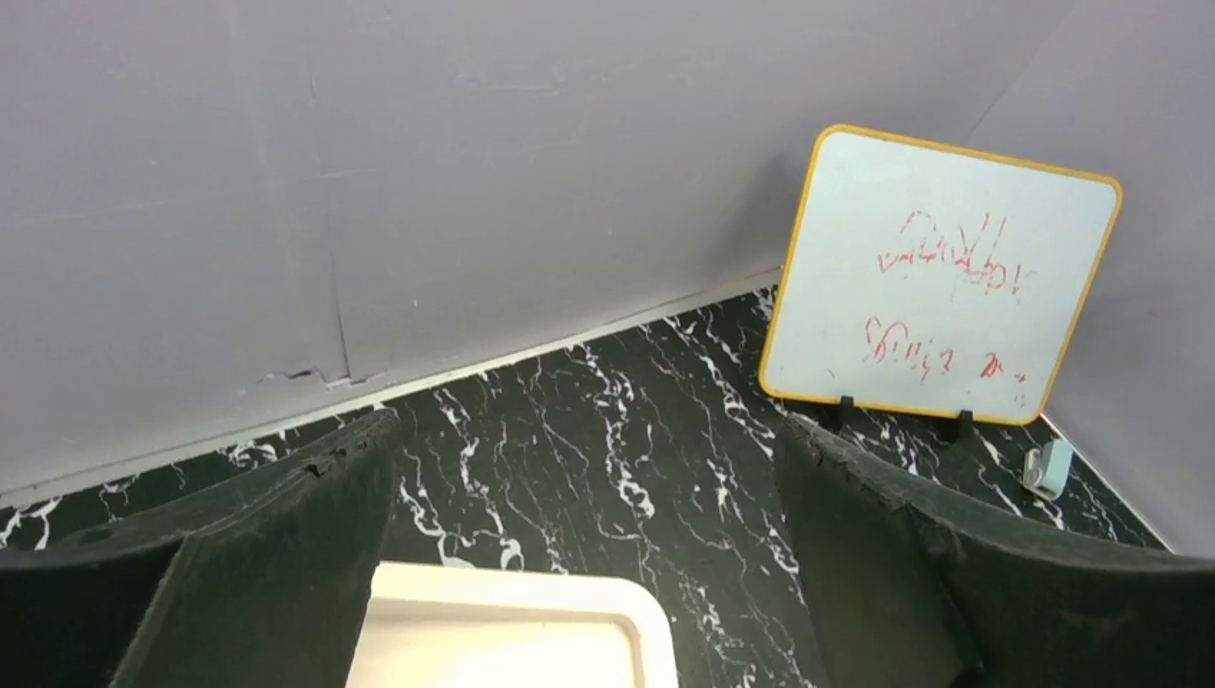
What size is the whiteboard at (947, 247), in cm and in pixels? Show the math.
Real span ≈ 28.0 cm
Opposite edges: (915, 412), (967, 149)
Apparent span = √((967 - 915)² + (412 - 149)²) = 268 px
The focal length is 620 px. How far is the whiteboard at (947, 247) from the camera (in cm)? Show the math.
Distance from the camera = focal length · real span / apparent span = 620 · 28.0 / 268 = 64.8 cm
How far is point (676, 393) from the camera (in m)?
0.664
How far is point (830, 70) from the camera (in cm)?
58.1
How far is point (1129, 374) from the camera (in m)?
0.718
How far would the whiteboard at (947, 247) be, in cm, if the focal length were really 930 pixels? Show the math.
Distance from the camera = focal length · real span / apparent span = 930 · 28.0 / 268 = 97.2 cm
